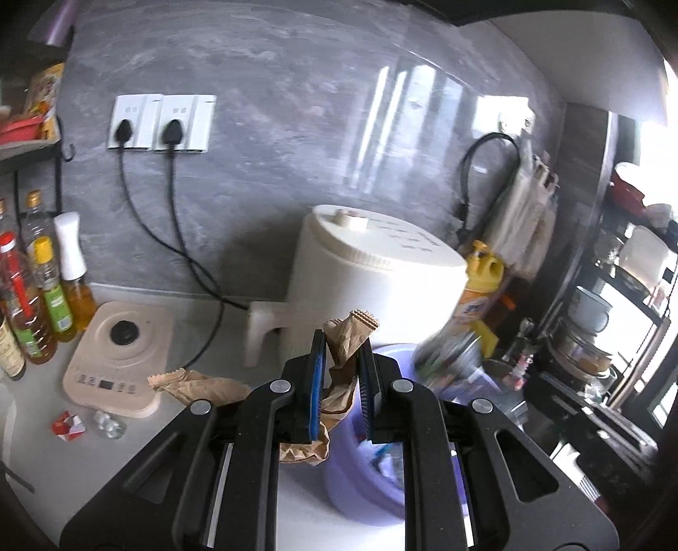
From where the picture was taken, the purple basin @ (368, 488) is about 127 millimeters away.
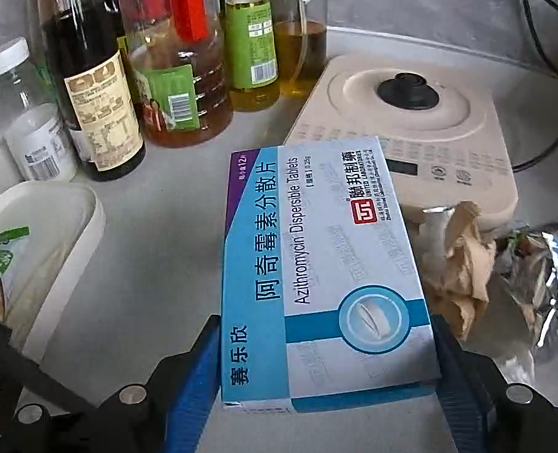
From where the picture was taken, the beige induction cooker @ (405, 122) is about 279 millimeters away.
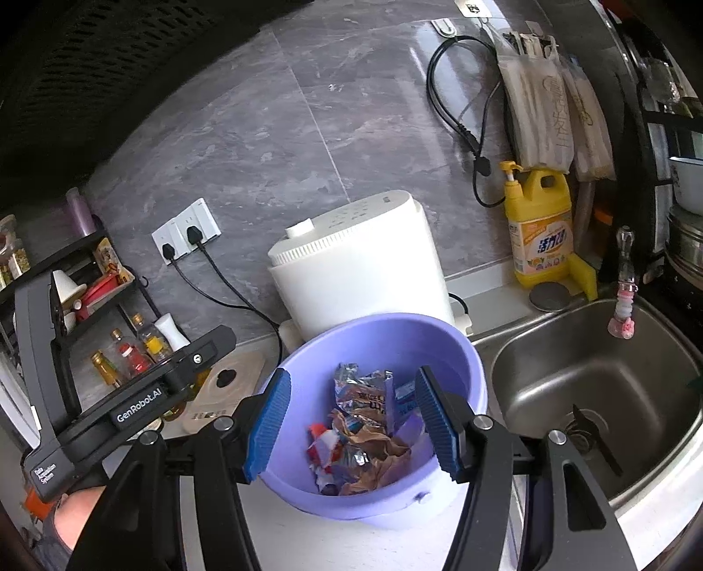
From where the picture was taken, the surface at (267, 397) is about 93 millimeters away.
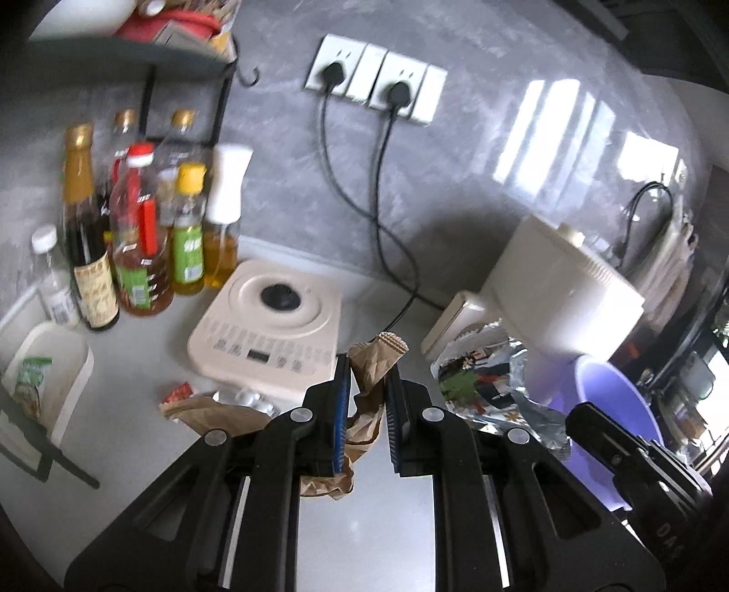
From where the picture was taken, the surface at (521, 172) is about 360 millimeters away.
